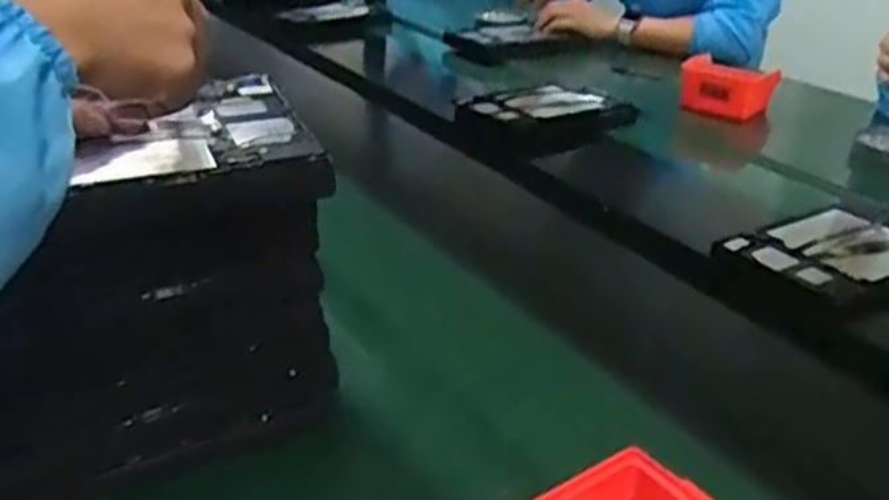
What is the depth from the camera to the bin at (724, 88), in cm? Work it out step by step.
Edge pixels: (681, 65), (777, 86)
Actual span across the line of sight ≈ 15.3 cm
Span in pixels = √((777 − 681)² + (86 − 65)²) = 98 px
Focal length ≈ 840 px
Distance from the camera = focal length × actual span / span in pixels = 840 × 15.3 / 98 = 131.1 cm
